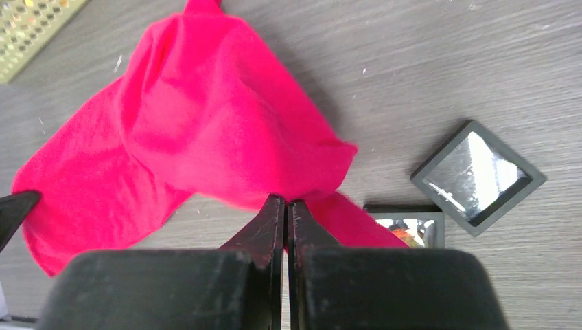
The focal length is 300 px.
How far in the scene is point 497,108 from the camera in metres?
0.240

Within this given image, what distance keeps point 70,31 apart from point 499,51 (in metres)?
0.502

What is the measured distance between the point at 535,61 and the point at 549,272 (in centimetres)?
17.2

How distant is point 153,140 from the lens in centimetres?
27.0

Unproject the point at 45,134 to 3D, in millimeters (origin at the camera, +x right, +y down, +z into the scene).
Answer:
(-379, -48, 450)

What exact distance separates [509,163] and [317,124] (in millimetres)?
156

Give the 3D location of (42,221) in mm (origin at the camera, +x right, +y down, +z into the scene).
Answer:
(-309, 68, 362)

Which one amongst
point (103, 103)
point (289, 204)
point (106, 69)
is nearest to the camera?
point (289, 204)

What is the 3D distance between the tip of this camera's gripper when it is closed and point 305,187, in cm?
1.1

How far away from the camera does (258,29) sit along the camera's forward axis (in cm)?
30.3

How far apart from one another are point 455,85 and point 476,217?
11.1 centimetres

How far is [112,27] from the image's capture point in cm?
37.1

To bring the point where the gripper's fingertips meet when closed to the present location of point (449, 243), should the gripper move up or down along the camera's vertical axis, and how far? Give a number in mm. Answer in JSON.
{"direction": "down", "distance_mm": 54}

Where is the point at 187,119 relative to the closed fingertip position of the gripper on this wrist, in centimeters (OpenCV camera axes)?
(-8.7, -5.6, 10.2)

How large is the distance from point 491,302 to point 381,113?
25.6 cm

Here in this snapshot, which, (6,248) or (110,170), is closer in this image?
(110,170)

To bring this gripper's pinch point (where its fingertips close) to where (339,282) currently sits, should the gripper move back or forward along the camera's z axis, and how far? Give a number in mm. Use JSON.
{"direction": "back", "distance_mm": 117}

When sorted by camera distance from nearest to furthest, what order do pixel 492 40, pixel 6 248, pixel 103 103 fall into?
pixel 492 40
pixel 103 103
pixel 6 248

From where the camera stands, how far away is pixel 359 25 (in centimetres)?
26.8

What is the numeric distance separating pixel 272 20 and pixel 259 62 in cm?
8.3

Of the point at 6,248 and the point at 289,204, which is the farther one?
the point at 6,248

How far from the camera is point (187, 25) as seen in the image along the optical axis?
0.812 ft

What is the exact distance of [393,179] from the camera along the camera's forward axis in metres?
0.278

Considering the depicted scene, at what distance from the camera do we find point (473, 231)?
242 millimetres

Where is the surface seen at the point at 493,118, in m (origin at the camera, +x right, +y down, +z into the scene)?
(0.165, -0.039, 0.243)

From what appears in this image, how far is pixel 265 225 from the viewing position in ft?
0.323

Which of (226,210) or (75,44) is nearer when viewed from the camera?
(226,210)
